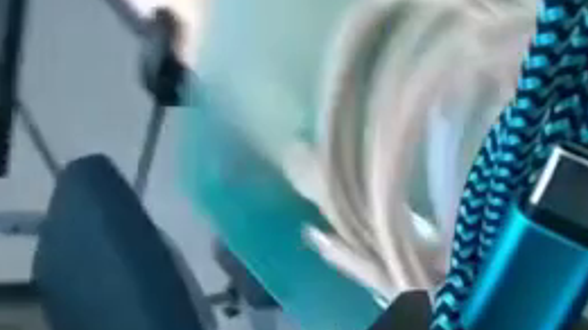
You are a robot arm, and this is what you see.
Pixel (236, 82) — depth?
0.378 meters
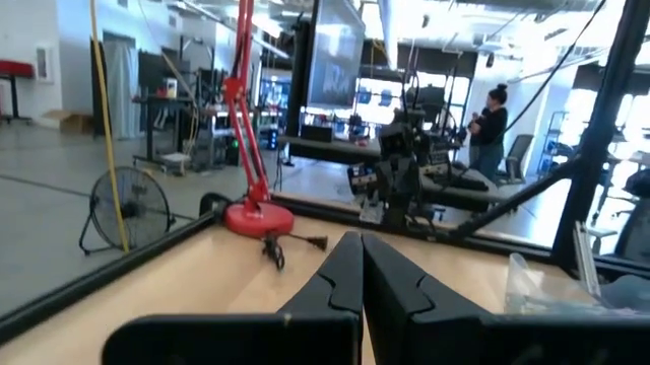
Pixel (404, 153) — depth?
0.592 meters
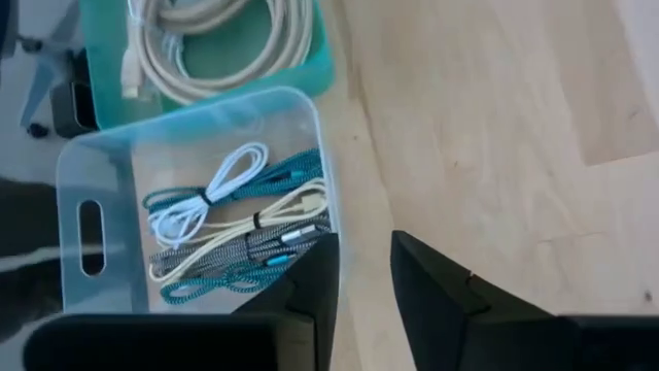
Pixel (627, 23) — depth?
0.234 meters
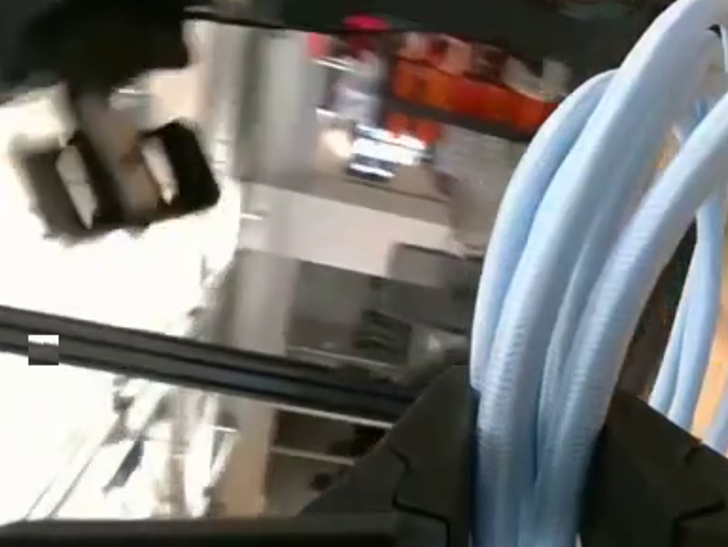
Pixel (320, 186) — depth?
4.466 meters
